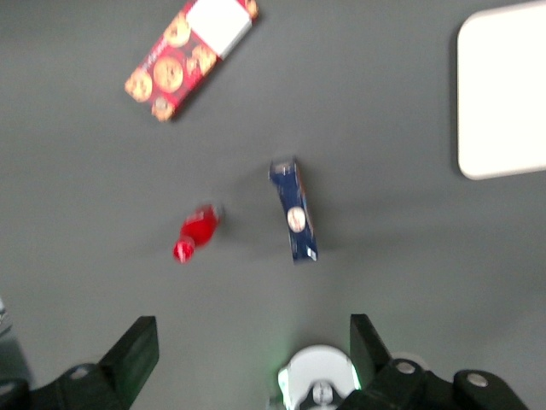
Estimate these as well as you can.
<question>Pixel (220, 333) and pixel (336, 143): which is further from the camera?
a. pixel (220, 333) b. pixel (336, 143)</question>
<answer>a</answer>
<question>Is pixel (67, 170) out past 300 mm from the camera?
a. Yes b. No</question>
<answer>a</answer>
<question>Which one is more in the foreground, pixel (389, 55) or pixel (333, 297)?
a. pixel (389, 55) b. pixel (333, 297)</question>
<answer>a</answer>
